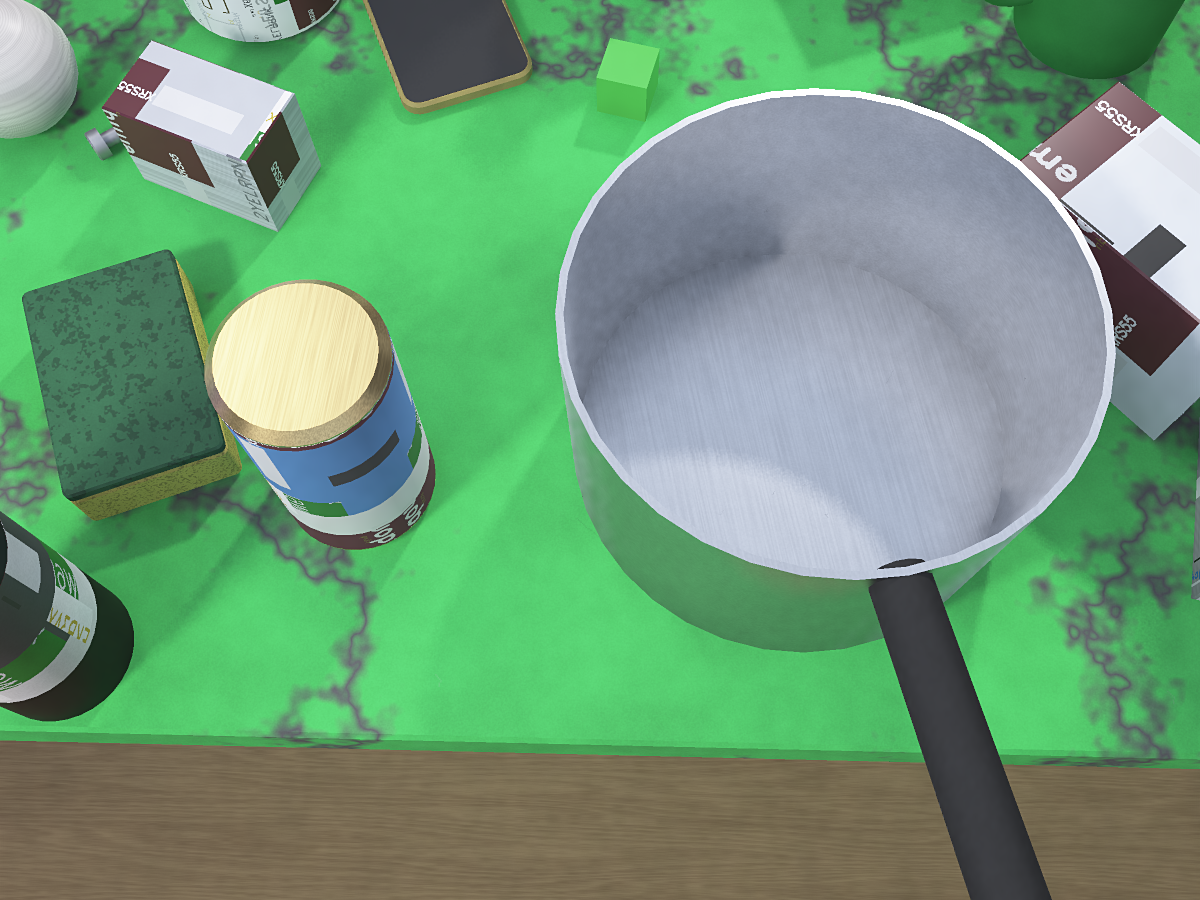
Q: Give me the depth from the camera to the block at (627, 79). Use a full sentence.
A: The camera is separated from the block at (627, 79) by 23.0 inches.
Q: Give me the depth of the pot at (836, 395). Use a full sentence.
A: The camera is separated from the pot at (836, 395) by 21.3 inches.
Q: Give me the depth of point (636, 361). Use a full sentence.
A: The camera is separated from point (636, 361) by 21.6 inches.
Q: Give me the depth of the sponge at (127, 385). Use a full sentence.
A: The camera is separated from the sponge at (127, 385) by 20.3 inches.
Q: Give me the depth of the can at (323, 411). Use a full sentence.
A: The camera is separated from the can at (323, 411) by 16.2 inches.
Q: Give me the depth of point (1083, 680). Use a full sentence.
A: The camera is separated from point (1083, 680) by 19.5 inches.
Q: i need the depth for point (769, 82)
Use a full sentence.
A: From where the picture was taken, point (769, 82) is about 24.2 inches away.
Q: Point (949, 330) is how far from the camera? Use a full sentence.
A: Measured from the camera, point (949, 330) is 21.8 inches away.
